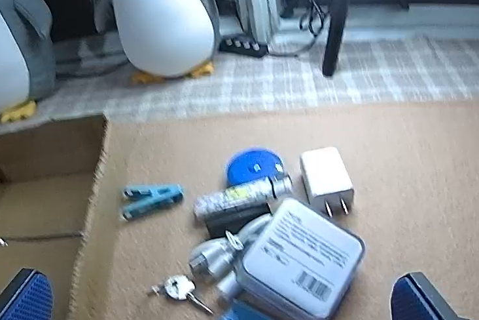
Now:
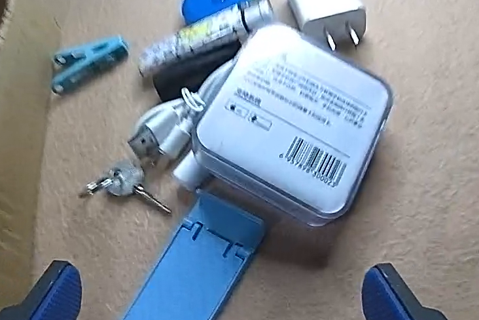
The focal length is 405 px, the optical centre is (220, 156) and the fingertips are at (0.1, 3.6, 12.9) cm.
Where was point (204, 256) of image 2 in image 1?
out of view
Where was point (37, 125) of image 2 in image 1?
[110, 239]
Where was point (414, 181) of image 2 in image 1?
[375, 303]
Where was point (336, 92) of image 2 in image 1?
[329, 245]
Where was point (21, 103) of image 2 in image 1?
[105, 223]
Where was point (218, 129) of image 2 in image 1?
[257, 262]
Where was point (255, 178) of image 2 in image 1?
[276, 293]
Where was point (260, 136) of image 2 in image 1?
[281, 268]
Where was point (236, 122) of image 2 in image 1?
[267, 259]
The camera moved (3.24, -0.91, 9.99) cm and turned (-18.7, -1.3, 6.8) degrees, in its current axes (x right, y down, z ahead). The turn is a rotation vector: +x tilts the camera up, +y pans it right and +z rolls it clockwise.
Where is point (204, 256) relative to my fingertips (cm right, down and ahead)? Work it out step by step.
Match in image 1: out of view, so can't triangulate
Depth by eye ≈ 17.4 cm
Right of the camera = (x − centre x) × depth ÷ focal length = (204 − 220) × 17.4 ÷ 405 = -0.7 cm
Down from the camera = (y − centre y) × depth ÷ focal length = (256 − 156) × 17.4 ÷ 405 = 4.3 cm
From the fingertips = (right, down, depth) − fingertips = (-0.7, 4.3, 17.4) − (0.1, 3.6, 12.9) = (-0.8, 0.7, 4.5) cm
Between the fingers? no
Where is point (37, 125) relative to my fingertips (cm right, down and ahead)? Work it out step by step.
Match in image 1: (110, 239)
Lens distortion: too large to triangulate
Depth by eye ≈ 22.7 cm
Right of the camera ≈ -11.1 cm
Down from the camera ≈ -1.9 cm
From the fingertips = (right, down, depth) − fingertips = (-11.1, -1.9, 22.7) − (0.1, 3.6, 12.9) = (-11.2, -5.5, 9.8) cm
Between the fingers? no
